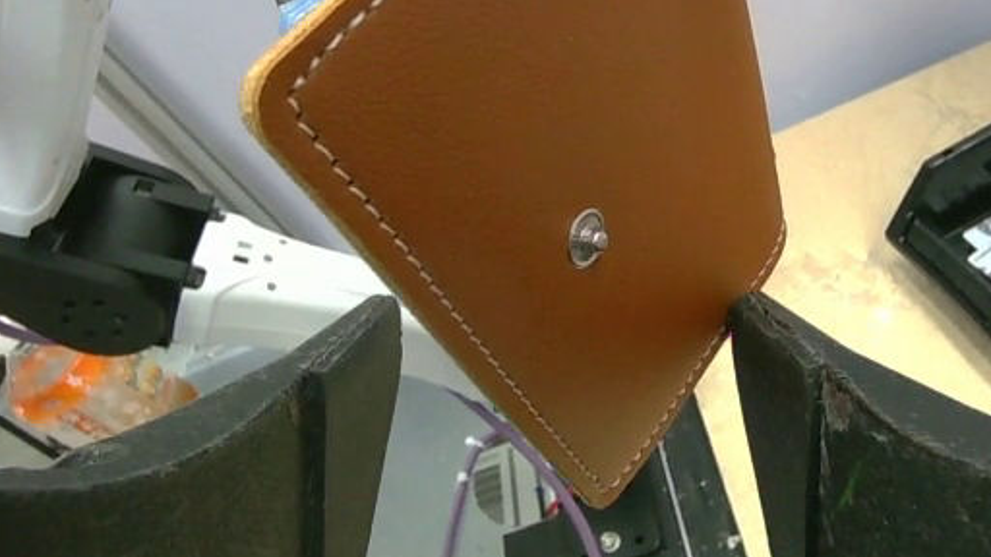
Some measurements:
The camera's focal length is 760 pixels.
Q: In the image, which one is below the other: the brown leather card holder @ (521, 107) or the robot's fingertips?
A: The robot's fingertips.
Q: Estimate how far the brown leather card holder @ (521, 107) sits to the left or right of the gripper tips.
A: 0.5 cm left.
